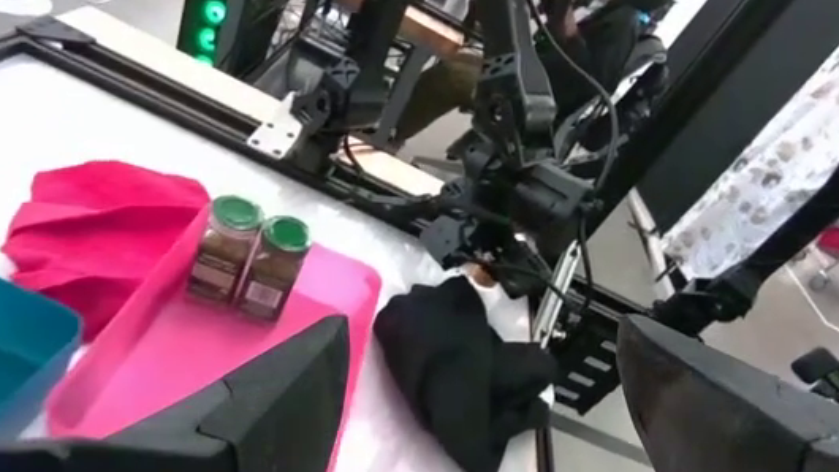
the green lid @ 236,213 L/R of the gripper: Left
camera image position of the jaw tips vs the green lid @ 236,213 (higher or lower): Lower
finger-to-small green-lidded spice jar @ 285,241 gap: 37 centimeters
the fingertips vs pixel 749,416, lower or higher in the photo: Higher
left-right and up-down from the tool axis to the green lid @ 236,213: Left 19 centimeters; down 6 centimeters
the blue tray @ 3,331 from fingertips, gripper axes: Left 33 centimeters; down 13 centimeters; forward 23 centimeters
